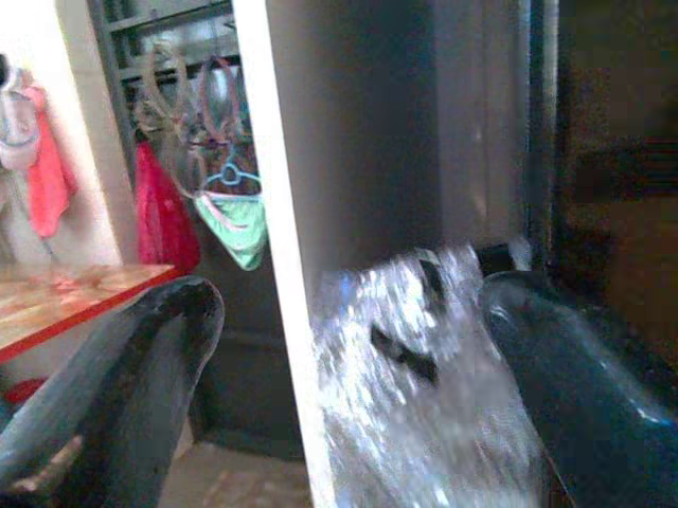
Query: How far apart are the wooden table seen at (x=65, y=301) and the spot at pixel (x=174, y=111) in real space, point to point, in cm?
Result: 41.7
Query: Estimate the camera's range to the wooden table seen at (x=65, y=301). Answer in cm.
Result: 75.8
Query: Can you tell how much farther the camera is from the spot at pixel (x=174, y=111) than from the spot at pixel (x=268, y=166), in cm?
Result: 63.7
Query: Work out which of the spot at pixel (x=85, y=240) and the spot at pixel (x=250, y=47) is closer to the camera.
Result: spot at pixel (x=250, y=47)
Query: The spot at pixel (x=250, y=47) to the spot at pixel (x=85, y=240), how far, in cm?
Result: 94.7
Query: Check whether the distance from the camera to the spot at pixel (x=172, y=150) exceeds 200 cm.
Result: No
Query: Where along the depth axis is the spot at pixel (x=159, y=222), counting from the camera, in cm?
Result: 91.2
